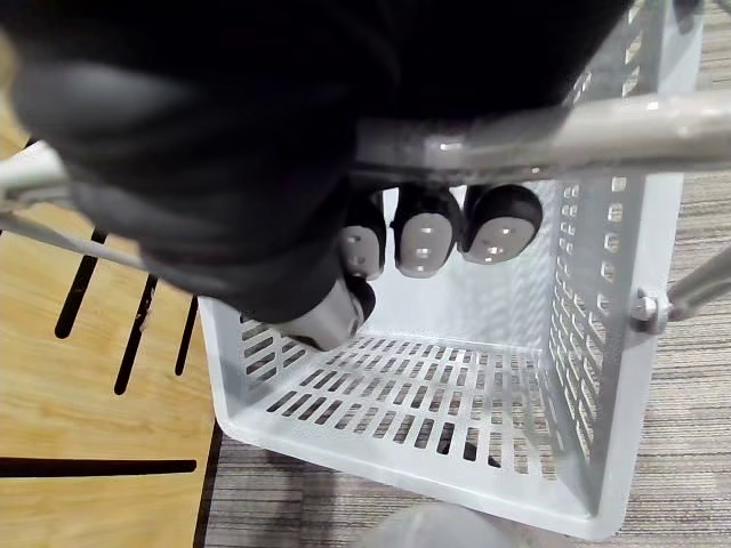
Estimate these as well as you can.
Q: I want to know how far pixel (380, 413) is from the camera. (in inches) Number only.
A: 10.6
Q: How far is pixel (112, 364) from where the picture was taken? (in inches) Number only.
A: 18.1
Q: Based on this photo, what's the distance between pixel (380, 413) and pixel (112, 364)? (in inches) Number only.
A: 15.5
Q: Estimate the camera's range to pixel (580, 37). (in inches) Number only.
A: 2.0
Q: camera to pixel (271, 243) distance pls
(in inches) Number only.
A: 2.4
